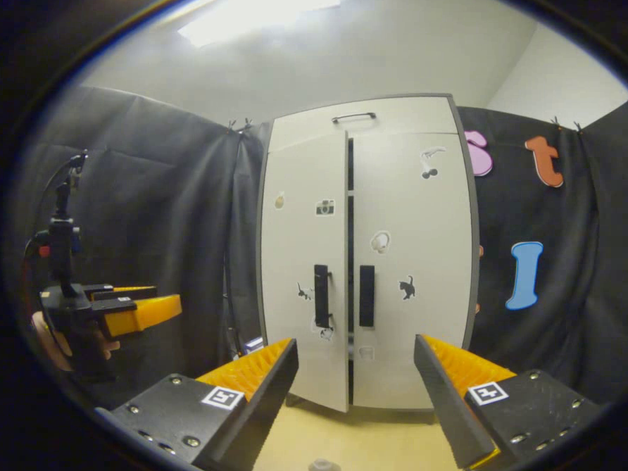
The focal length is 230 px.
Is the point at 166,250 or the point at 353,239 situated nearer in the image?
the point at 353,239

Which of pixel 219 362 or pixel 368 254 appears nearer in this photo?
pixel 368 254

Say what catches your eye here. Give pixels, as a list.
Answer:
- bright light panel (253,17)

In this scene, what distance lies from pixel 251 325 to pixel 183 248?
0.593 m

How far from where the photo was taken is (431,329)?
0.395m

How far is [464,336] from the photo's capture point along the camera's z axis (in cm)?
36.1

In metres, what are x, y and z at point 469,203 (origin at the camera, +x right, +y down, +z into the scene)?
(0.319, -0.083, 0.383)

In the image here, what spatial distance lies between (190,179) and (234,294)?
707 millimetres

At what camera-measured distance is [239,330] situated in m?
1.133

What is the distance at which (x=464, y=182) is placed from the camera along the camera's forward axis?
388 millimetres

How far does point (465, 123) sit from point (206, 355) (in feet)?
5.935

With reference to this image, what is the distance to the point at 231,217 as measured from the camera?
1.164 metres

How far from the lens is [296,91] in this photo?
5.714 ft

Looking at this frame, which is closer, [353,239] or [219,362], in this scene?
[353,239]

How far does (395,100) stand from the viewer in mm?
503

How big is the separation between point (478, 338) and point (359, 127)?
0.990 metres

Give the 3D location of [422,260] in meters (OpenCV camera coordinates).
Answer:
(0.217, 0.057, 0.414)

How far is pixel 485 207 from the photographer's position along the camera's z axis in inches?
26.38
